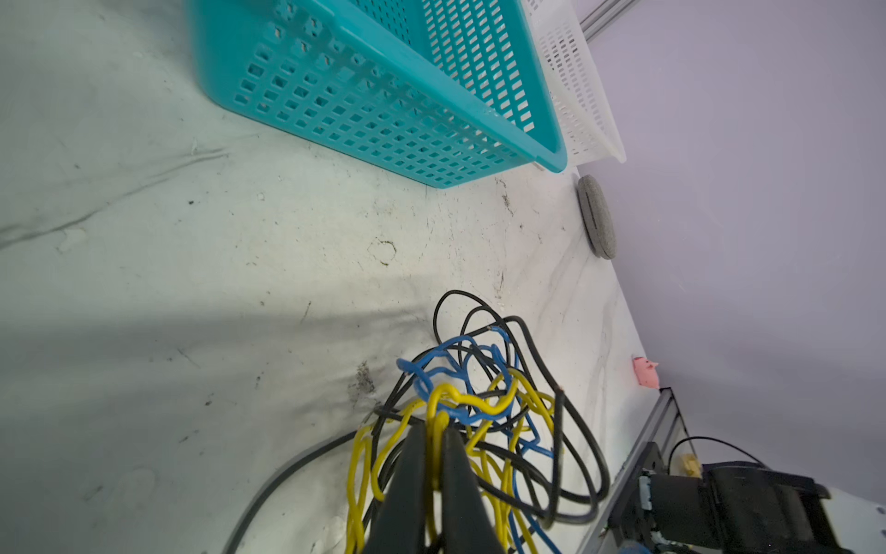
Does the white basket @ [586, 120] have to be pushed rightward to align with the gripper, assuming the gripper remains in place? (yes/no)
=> no
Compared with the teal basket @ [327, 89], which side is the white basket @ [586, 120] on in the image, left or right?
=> right
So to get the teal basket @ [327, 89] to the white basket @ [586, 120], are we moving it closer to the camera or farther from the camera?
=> farther
